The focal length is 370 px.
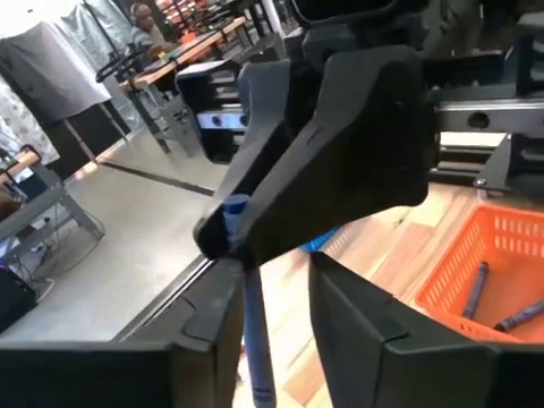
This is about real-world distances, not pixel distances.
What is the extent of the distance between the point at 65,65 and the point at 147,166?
5.281ft

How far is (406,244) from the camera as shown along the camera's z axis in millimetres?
503

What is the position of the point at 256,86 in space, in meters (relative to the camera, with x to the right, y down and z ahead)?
(-0.006, -0.046, 0.146)

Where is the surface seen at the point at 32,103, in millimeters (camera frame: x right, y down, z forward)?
(-2853, -1196, 4155)

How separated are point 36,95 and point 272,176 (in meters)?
5.085

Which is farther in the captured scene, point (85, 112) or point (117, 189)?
point (85, 112)

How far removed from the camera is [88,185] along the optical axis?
434.0cm

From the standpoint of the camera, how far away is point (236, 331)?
0.260 ft

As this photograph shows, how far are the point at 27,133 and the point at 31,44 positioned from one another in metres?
1.002

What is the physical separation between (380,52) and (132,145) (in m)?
5.199

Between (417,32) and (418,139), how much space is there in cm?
4.6

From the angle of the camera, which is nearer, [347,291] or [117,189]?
[347,291]

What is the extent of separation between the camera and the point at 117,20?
3.818 metres

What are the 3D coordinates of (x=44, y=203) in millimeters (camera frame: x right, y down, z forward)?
(-1856, -5, 2859)

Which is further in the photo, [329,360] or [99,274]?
[99,274]

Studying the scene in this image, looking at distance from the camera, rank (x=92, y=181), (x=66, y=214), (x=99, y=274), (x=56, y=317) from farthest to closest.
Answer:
(x=92, y=181) > (x=66, y=214) > (x=99, y=274) > (x=56, y=317)

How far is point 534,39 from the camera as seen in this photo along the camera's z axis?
0.371 ft

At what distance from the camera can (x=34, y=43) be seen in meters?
3.946

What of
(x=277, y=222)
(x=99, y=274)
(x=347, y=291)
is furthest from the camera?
(x=99, y=274)

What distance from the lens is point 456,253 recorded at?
402 mm

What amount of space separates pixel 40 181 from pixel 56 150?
1780 millimetres

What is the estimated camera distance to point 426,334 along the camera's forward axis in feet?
0.205

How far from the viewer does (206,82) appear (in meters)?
0.186
